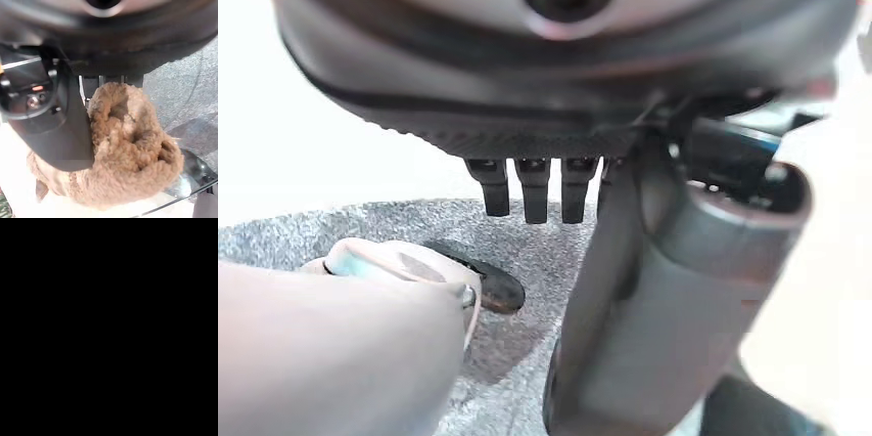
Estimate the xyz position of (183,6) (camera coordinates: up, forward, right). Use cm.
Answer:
(3.1, 4.4, 2.2)

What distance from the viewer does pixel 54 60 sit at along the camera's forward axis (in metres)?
0.06

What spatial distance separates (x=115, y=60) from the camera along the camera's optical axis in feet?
0.21

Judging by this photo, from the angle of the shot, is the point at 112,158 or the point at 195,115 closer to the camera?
the point at 112,158

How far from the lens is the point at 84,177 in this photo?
8.6 centimetres

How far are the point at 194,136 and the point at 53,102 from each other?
0.63m

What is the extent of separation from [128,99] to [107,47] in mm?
48

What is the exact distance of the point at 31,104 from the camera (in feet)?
0.18

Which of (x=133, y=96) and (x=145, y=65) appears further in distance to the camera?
(x=133, y=96)

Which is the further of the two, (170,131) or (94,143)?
(170,131)

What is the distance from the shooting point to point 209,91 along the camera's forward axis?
0.54 meters

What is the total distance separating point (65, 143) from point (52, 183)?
2.22 inches

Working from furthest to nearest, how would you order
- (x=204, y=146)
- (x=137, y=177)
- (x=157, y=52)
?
1. (x=204, y=146)
2. (x=137, y=177)
3. (x=157, y=52)

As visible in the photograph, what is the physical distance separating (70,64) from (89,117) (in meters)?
0.03

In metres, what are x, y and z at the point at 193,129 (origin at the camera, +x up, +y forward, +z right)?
(-0.079, 0.562, 0.329)

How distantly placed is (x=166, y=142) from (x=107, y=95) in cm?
5.0

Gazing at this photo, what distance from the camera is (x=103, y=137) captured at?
0.285ft

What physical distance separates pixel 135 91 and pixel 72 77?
4.9cm

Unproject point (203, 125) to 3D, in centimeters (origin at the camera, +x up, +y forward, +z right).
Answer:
(-6.3, 54.7, 35.5)

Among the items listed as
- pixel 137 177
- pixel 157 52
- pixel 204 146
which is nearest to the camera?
pixel 157 52

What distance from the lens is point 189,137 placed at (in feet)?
1.86

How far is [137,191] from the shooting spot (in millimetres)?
81

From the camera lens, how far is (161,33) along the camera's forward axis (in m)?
0.05
